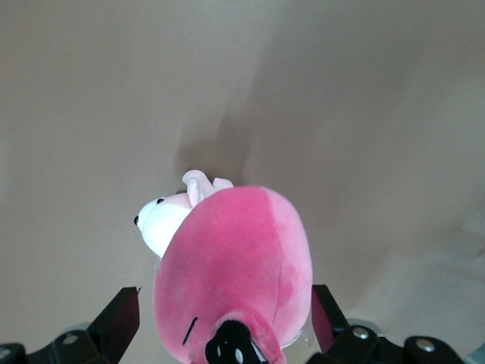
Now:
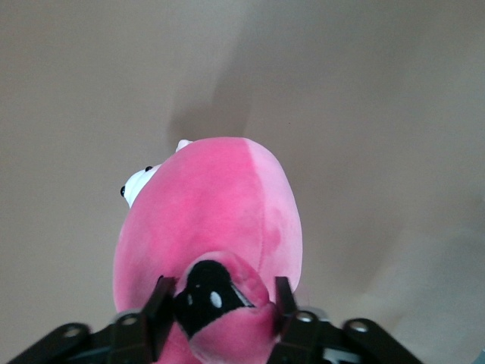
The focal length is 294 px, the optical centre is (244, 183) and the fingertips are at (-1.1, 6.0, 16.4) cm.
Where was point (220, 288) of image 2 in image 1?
[243, 346]
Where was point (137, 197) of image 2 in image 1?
[171, 245]
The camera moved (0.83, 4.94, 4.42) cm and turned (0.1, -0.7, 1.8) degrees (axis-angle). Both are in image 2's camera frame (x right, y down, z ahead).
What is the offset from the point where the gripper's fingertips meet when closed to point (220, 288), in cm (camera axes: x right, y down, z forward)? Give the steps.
Same point in image 1: (243, 346)
Lens distortion: small
Without the rotation = (243, 346) rotated by (-0.1, 0.7, -1.8) degrees = (252, 347)
Disparity in y = 347 − 288 = 59 px
Pixels from centre = 347 − 183 = 164 px
Depth = (focal length × move down − pixels from centre × move ahead) ÷ disparity = (294 × 4.94 − 164 × 4.42) ÷ 59 = (1452.36 − 724.88) ÷ 59 = 727.48 ÷ 59 = 12.3 cm
Right of the camera = (x − centre x) × depth ÷ focal length = (220 − 244) × 12.3 ÷ 294 = -1.0 cm
Down from the camera = (y − centre y) × depth ÷ focal length = (288 − 183) × 12.3 ÷ 294 = 4.4 cm
Offset = (right, down, depth) − fingertips = (-1.0, 4.4, 12.3) − (-1.1, 6.0, 16.4) = (0.1, -1.6, -4.1) cm
Between the fingers? no
